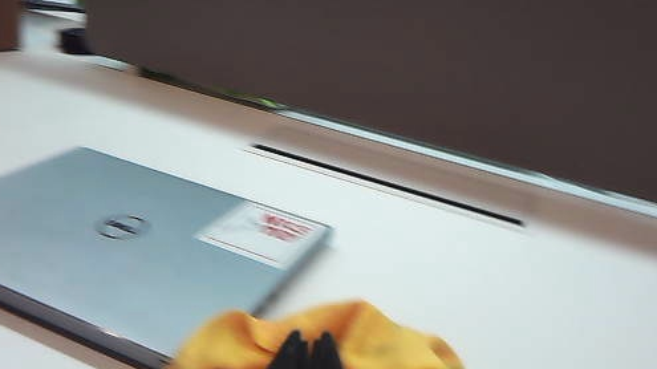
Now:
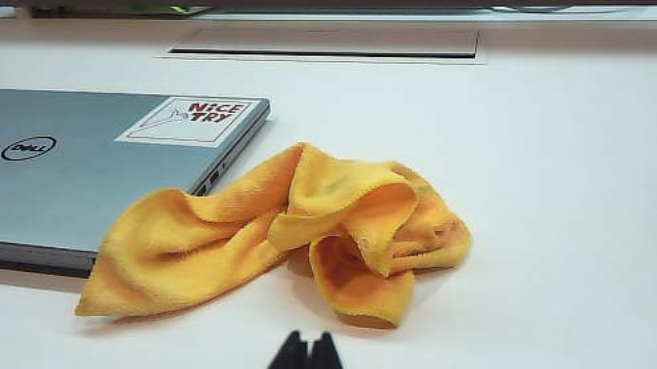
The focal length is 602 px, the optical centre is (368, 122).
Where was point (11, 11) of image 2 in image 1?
[123, 65]
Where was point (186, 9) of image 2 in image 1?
[275, 104]
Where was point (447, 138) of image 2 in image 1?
[487, 312]
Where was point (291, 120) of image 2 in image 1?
[349, 249]
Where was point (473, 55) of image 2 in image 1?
[520, 221]
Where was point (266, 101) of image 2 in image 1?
[332, 229]
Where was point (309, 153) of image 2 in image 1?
[366, 311]
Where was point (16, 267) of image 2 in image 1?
[93, 346]
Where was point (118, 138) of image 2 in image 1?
[199, 236]
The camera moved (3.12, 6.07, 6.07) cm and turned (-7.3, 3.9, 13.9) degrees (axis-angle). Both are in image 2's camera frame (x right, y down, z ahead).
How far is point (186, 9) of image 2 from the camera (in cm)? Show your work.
Same point in image 1: (275, 104)
Lens distortion: small
Corrected for the turn = (275, 104) rotated by (7.3, -3.9, -13.9) degrees = (221, 55)
Shift in y = 55 - 9 = 46 px
Pixels from centre = 55 - 122 = -67 px
Depth = (focal length * move down - pixels from centre * move ahead) / shift = (602 * 6.07 - (-67) * 6.07) / 46 = (3654.14 - (-406.69)) / 46 = 4060.83 / 46 = 88.3 cm
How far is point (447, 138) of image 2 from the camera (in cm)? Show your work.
Same point in image 1: (487, 312)
Lens distortion: small
Corrected for the turn = (487, 312) rotated by (7.3, -3.9, -13.9) degrees = (474, 202)
Shift in y = 202 - 138 = 64 px
Pixels from centre = 202 - 122 = 80 px
Depth = (focal length * move down - pixels from centre * move ahead) / shift = (602 * 6.07 - 80 * 6.07) / 64 = (3654.14 - 485.6) / 64 = 3168.54 / 64 = 49.5 cm
